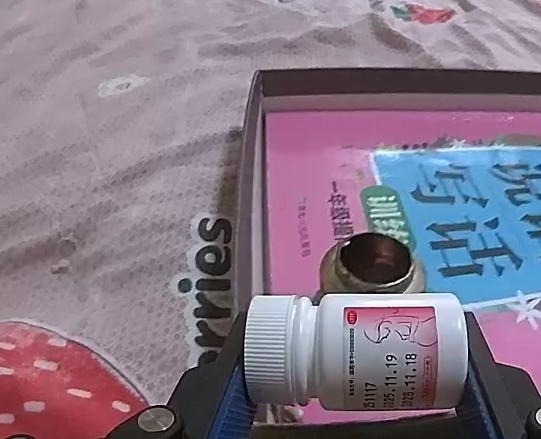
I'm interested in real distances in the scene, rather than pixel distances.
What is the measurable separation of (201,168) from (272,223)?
0.061 meters

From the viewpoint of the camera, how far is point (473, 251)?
207 mm

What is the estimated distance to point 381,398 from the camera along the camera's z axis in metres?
0.094

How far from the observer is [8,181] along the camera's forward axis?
24.8cm

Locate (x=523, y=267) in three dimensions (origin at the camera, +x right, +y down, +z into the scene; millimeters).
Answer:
(112, 23, 197)

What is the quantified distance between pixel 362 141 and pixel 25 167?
19.8 centimetres

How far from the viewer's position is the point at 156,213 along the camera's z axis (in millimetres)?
238

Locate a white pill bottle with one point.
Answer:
(354, 353)

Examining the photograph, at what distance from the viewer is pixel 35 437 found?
0.472ft

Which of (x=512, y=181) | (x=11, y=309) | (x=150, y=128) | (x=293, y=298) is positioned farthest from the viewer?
(x=150, y=128)

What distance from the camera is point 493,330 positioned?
17.4 cm

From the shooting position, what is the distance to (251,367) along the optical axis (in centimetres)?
9.8

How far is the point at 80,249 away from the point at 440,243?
168 mm

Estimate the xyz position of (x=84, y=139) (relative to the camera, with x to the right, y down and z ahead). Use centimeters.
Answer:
(-11.5, -4.7, 28.2)

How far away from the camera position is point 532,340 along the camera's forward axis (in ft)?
0.550

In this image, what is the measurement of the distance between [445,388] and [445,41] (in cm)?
38.6

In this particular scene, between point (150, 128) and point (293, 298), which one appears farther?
point (150, 128)

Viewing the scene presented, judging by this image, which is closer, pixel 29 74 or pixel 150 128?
pixel 150 128
